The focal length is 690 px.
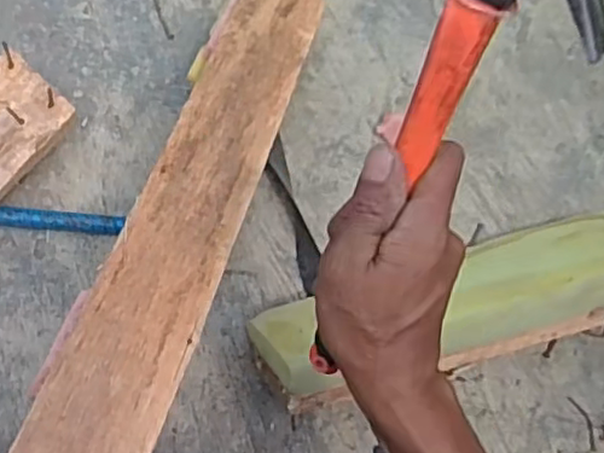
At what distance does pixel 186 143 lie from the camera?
1.738 ft

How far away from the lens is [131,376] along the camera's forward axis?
40.8 cm

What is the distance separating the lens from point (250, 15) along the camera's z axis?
2.111ft

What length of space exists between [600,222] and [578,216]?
2.6cm

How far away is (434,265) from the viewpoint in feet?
1.151

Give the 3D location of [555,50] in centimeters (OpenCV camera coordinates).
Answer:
(24.8, -17.1, 79.7)

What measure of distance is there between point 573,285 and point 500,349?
0.077 metres

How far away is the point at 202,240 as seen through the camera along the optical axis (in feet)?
1.604

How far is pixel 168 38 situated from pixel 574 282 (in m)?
0.424

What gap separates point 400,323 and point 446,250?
0.136 feet

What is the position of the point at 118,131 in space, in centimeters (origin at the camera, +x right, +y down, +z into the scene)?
(-17.4, -8.8, 64.9)

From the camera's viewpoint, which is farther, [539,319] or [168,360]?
[539,319]

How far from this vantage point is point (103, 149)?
0.642 metres

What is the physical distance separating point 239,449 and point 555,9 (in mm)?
550

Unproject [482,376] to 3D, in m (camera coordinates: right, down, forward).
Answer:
(0.173, 0.150, 0.700)

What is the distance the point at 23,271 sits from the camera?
23.44 inches

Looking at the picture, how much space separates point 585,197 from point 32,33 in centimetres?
57.3

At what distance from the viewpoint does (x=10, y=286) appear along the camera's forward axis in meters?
0.589

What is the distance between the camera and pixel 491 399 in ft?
2.292
